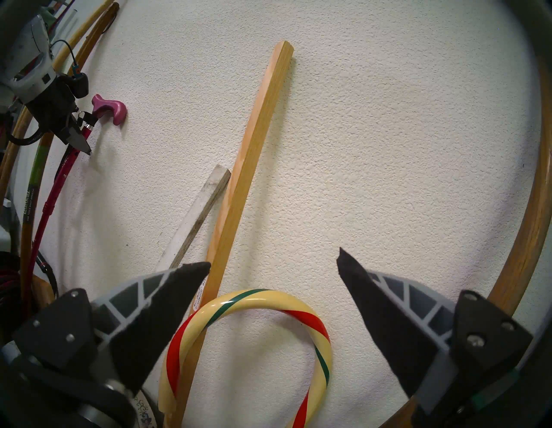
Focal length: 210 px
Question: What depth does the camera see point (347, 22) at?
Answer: 245 mm

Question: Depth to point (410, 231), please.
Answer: 231 mm

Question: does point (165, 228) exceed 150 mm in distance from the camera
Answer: yep

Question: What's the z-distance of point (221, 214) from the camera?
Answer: 242 mm

